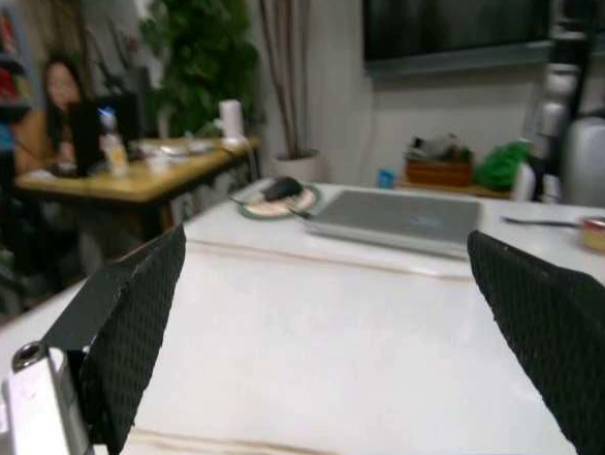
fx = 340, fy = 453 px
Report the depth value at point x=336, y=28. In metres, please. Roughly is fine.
2.42 metres
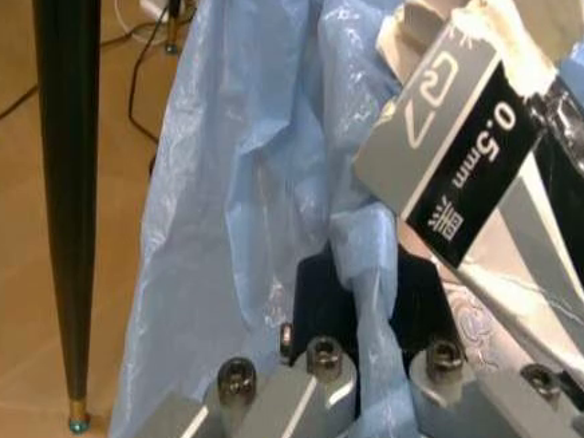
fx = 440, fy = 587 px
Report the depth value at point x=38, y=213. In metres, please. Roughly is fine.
0.91 metres
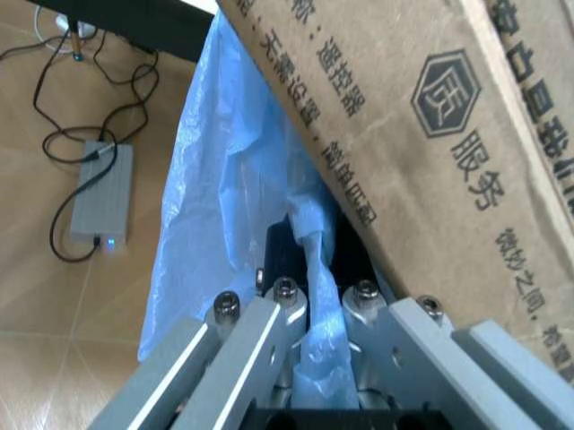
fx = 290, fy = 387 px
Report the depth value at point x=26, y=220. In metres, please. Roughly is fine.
0.78 metres
